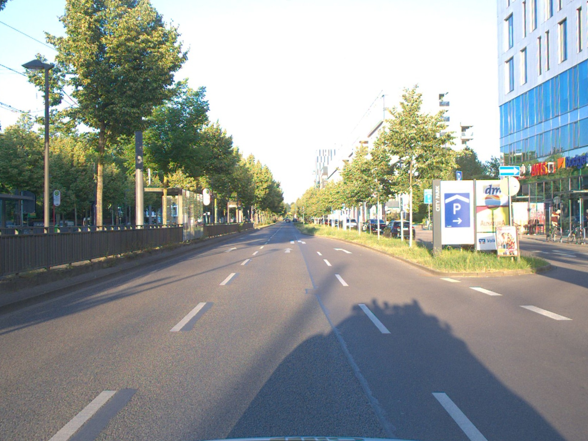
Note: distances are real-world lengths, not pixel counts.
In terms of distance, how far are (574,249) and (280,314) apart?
21678 mm

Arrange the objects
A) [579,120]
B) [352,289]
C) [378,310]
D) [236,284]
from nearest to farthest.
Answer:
[378,310]
[352,289]
[236,284]
[579,120]

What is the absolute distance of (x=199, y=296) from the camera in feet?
38.3

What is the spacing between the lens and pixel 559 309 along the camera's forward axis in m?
9.95

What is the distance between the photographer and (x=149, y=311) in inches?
389

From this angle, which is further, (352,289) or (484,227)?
(484,227)

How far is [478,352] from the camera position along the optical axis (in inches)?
275

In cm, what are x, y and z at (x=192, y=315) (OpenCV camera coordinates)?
(-162, 143, 940)

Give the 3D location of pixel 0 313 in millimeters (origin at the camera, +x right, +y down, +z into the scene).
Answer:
(-4657, 1403, 9358)

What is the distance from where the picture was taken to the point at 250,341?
7.48 meters

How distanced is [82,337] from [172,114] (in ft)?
70.6

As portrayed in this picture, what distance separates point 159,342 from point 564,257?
20244mm

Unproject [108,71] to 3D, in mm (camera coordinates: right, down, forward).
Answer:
(-5486, -4207, 17482)

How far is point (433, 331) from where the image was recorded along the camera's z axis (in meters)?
8.22

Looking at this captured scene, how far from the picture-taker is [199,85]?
96.1 feet

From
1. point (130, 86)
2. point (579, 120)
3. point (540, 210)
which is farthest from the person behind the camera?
point (540, 210)

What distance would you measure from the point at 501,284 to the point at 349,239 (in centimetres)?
2844

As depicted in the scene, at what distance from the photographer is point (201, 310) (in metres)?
9.89

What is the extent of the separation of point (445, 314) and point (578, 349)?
9.06 ft

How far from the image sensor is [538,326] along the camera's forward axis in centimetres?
848

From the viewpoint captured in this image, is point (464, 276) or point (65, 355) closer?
point (65, 355)

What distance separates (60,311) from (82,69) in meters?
9.46

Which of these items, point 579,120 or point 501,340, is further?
point 579,120
